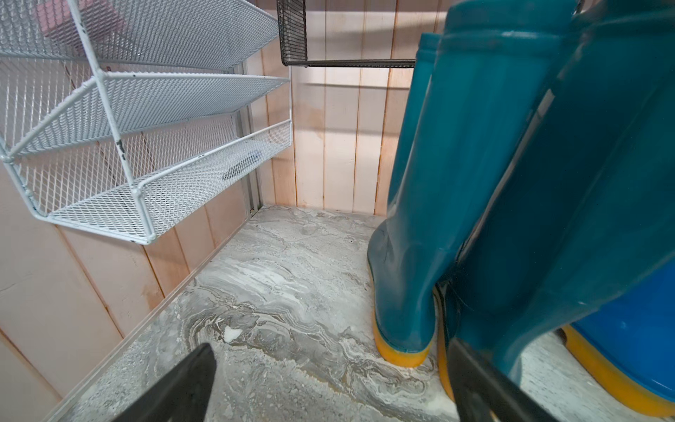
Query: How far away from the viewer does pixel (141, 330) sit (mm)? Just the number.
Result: 265
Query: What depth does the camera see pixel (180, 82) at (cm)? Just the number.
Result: 19.8
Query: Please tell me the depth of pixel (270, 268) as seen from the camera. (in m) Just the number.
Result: 0.355
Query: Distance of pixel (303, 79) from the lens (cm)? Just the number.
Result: 44.6
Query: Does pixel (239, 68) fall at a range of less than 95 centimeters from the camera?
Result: yep
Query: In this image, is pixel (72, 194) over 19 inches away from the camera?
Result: nope
